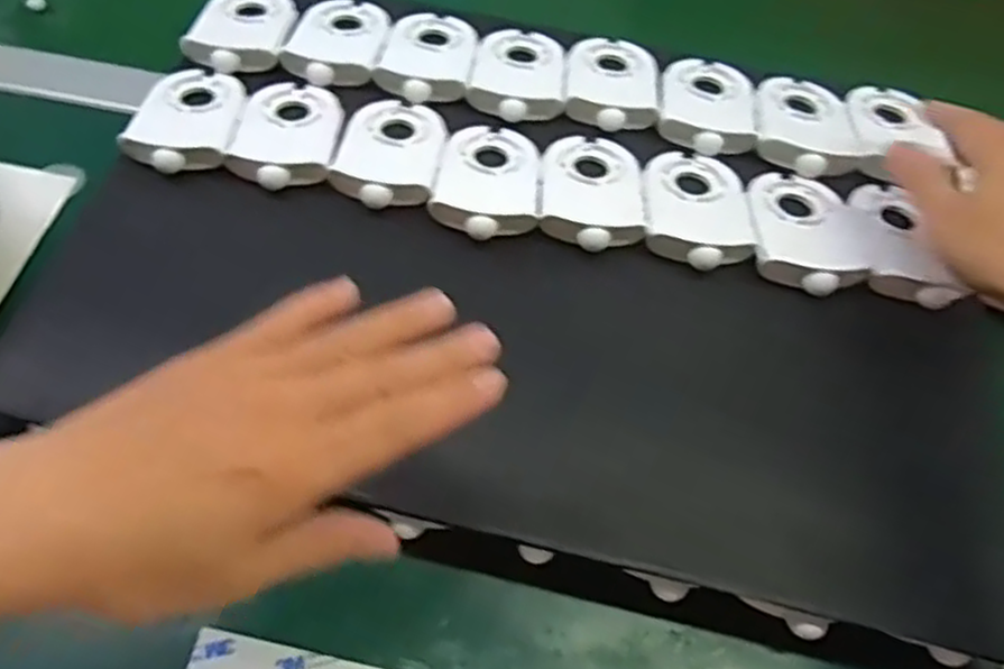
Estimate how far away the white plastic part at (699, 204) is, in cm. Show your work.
Opposite edges: (701, 155), (701, 270)
True size ≈ 6.5 cm
Apparent size = 270 − 155 = 115 px
Focal length ≈ 820 px
Distance from the camera = focal length × true size / apparent size = 820 × 6.5 / 115 = 46.3 cm
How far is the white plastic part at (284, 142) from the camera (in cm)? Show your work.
Opposite edges: (308, 84), (273, 190)
True size ≈ 6.5 cm
Apparent size = √((308 − 273)² + (190 − 84)²) = 112 px
Distance from the camera = focal length × true size / apparent size = 820 × 6.5 / 112 = 47.6 cm
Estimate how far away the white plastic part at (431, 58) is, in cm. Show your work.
Opposite edges: (376, 65), (472, 64)
True size ≈ 6.1 cm
Apparent size = √((472 − 376)² + (65 − 64)²) = 96 px
Distance from the camera = focal length × true size / apparent size = 820 × 6.1 / 96 = 52.1 cm
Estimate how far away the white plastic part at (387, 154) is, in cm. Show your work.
Opposite edges: (329, 167), (437, 167)
True size ≈ 6.3 cm
Apparent size = 437 − 329 = 108 px
Distance from the camera = focal length × true size / apparent size = 820 × 6.3 / 108 = 47.8 cm
